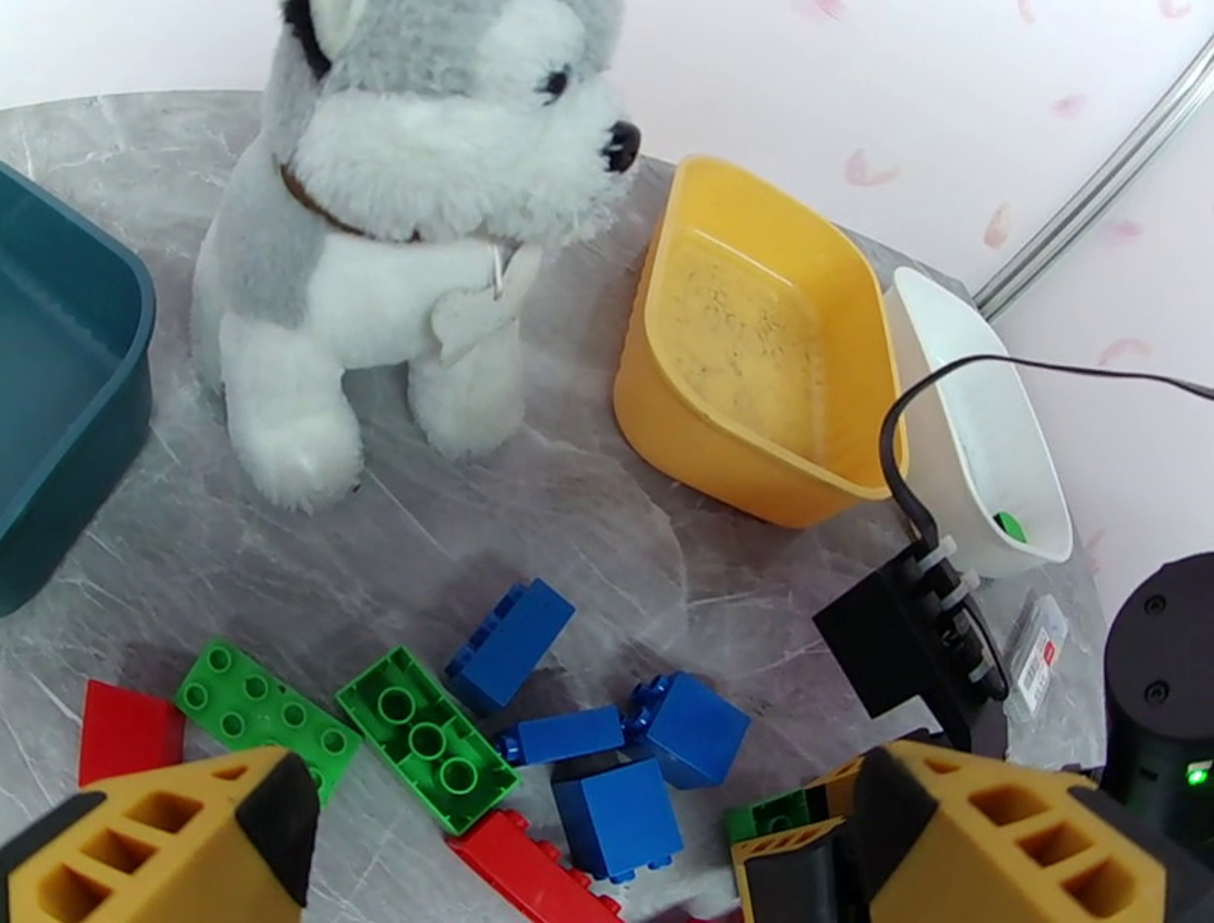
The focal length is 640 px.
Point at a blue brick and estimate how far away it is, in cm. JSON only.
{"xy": [486, 674], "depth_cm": 20.8}
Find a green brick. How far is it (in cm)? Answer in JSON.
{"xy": [393, 703], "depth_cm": 20.5}
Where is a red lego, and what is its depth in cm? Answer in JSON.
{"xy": [524, 870], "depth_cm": 17.9}
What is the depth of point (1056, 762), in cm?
34.9
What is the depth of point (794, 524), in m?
0.33
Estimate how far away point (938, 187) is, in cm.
53.0
